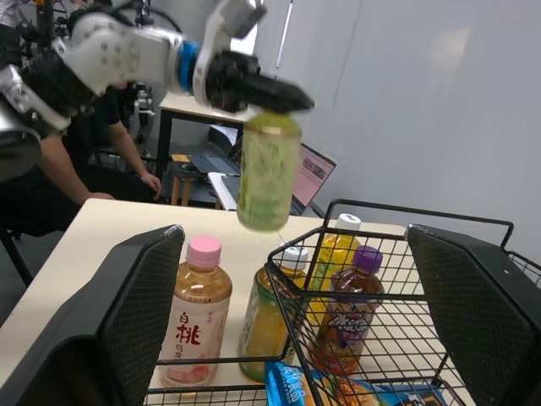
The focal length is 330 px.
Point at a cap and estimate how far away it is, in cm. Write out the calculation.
Location: (204, 253)
Edges: (187, 252), (220, 252)
Size in pixels = 220 - 187 = 33 px
Actual size ~ 2.9 cm
Depth = focal length * actual size / size in pixels = 330 * 2.9 / 33 = 29.0 cm
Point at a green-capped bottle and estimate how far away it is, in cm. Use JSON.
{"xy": [271, 143], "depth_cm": 31.7}
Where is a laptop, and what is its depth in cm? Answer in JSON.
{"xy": [314, 168], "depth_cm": 119.2}
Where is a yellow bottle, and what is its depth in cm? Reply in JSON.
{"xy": [339, 247], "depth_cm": 34.5}
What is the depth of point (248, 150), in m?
0.333
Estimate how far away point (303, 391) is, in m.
0.259
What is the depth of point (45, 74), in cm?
31.0
